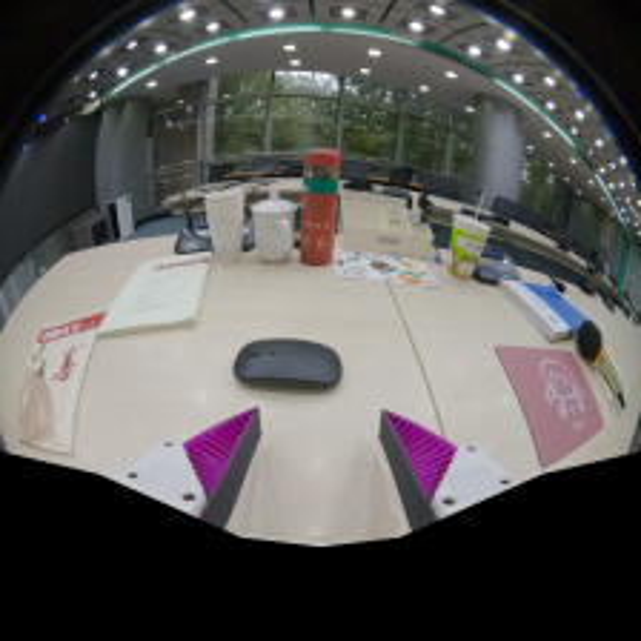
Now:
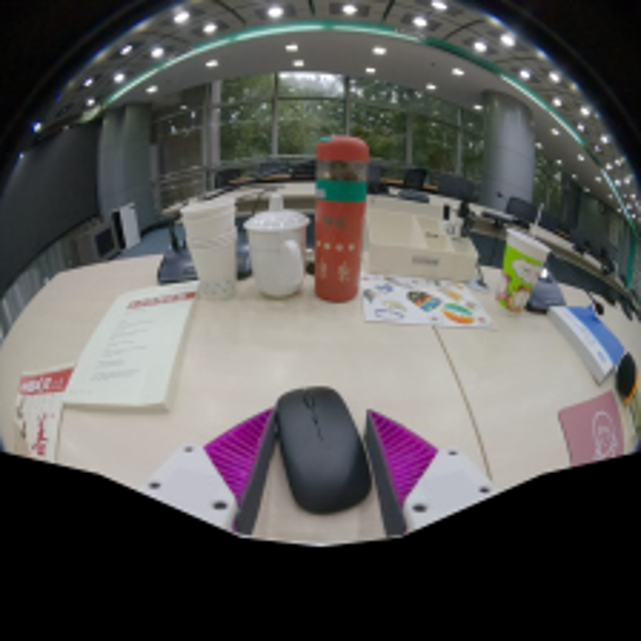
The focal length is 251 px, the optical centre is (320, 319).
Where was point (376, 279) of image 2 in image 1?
[348, 252]
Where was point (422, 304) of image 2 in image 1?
[381, 269]
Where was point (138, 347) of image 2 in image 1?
[168, 291]
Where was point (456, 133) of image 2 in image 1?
[448, 133]
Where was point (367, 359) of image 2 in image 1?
[335, 297]
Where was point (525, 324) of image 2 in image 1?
[472, 290]
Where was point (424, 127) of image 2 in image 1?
[417, 127]
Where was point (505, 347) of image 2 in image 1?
[446, 300]
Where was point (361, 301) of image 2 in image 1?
[334, 266]
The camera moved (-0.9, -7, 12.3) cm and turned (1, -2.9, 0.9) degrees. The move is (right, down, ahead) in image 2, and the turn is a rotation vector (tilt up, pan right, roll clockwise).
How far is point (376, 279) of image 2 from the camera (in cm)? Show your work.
Same point in image 1: (348, 252)
Lens distortion: small
With the camera's turn undone = (348, 252) rotated by (-1, 2.9, -0.9) degrees = (360, 256)
Disparity in y = 256 - 279 = -23 px
Pixels from centre = 256 - 319 = -63 px
Depth = (focal length · move down - pixels from centre · move ahead) / disparity = (251 · (-7) - (-63) · 12.3) / (-23) = (-1757 - (-774.9)) / (-23) = -982.1 / (-23) = 42.7 cm
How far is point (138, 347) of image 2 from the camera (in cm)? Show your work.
Same point in image 1: (168, 291)
Lens distortion: too large to triangulate
Estimated depth ≈ 24.4 cm
